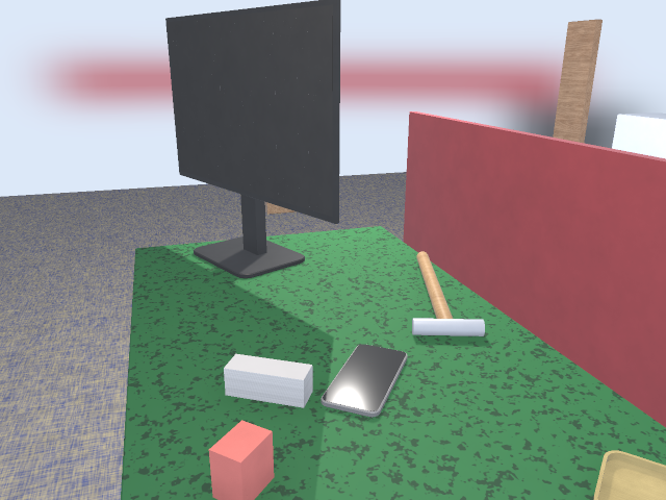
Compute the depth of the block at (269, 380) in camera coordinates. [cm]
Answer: 68.4
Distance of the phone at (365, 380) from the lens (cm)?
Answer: 72.8
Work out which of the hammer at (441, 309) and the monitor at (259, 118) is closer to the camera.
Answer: hammer
